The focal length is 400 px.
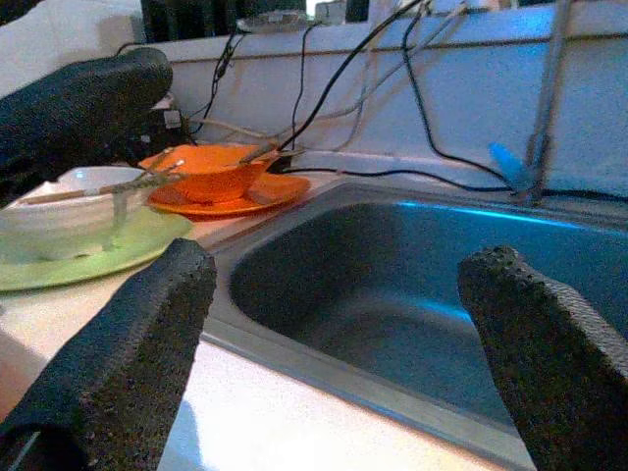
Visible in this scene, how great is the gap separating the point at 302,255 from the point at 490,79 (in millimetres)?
327

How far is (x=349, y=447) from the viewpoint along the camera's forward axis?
0.172 metres

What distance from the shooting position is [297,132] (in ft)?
2.064

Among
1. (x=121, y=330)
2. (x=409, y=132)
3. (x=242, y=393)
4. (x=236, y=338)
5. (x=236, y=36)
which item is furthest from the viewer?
(x=236, y=36)

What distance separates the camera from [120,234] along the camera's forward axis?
1.303 ft

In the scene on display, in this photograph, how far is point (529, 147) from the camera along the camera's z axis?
483 mm

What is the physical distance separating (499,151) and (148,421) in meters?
0.496

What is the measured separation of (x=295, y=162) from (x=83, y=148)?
593mm

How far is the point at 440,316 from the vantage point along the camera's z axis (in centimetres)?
53.6

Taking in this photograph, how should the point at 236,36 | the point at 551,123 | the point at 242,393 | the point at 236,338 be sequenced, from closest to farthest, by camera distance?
the point at 242,393 → the point at 236,338 → the point at 551,123 → the point at 236,36

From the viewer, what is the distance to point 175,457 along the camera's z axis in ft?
0.569

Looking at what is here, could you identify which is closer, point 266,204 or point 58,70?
point 58,70

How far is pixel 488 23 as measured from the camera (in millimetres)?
480

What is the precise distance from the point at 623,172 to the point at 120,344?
58.8 centimetres

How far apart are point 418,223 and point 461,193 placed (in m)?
0.078

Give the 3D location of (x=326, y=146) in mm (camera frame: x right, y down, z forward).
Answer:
(21, -144, 683)

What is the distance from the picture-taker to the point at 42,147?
117 millimetres

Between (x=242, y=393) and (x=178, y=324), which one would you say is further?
(x=242, y=393)

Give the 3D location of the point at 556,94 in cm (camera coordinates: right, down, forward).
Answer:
(28.3, -15.8, 45.9)

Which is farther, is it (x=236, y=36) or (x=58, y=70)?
(x=236, y=36)

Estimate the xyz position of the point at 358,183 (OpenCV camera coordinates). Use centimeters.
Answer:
(6.7, -7.0, 60.1)

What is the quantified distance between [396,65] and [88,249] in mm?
446

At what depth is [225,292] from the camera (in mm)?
316
